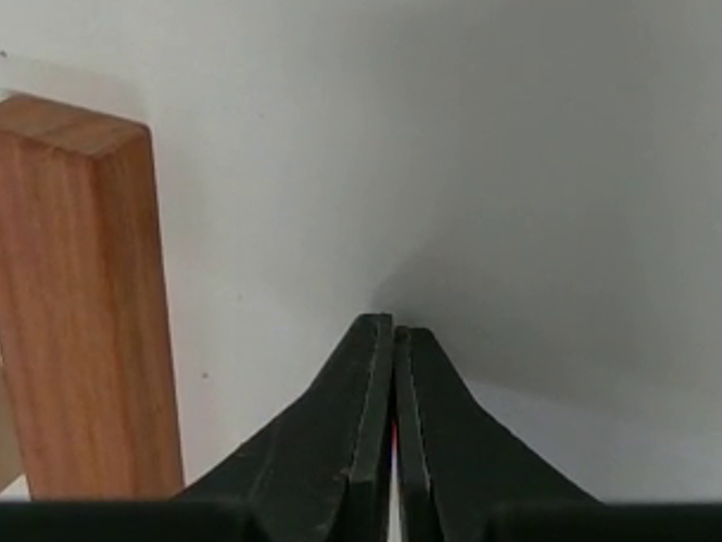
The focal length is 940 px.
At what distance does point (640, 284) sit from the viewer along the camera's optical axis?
12.7 centimetres

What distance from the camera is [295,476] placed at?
8.5 centimetres

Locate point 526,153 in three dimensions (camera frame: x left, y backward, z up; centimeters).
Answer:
(-2.2, -12.6, 1.6)

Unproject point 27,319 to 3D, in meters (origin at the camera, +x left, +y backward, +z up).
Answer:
(0.060, -0.173, -0.009)

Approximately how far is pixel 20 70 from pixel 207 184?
1.58 inches

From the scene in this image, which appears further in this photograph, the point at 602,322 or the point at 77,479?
the point at 77,479

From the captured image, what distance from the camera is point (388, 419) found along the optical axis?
0.108 metres

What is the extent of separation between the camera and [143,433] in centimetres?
18.0

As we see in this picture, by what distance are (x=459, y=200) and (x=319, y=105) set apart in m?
0.025

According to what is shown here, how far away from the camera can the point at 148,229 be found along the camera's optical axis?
0.530 feet

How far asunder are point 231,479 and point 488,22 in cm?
6.7

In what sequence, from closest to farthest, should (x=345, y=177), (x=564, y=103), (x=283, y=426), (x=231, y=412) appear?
1. (x=283, y=426)
2. (x=564, y=103)
3. (x=345, y=177)
4. (x=231, y=412)

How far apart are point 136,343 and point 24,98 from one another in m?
0.047

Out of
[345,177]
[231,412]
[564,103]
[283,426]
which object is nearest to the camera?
[283,426]

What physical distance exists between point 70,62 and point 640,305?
99 mm

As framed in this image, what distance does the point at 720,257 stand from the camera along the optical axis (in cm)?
12.0

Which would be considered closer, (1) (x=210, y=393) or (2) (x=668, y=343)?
(2) (x=668, y=343)

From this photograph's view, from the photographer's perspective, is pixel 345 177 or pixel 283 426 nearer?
pixel 283 426

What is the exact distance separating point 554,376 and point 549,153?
0.036 meters

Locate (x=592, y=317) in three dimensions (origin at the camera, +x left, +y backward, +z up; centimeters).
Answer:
(-3.3, -13.3, -0.7)

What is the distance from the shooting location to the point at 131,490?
0.608ft

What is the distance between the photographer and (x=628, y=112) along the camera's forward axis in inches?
4.58

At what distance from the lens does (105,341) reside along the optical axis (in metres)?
0.166
